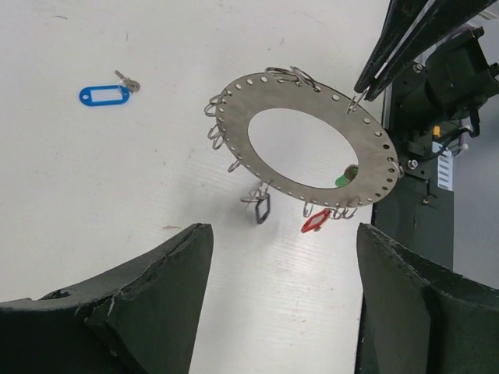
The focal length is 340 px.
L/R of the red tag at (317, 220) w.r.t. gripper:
right
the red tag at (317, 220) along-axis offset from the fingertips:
0.153 m
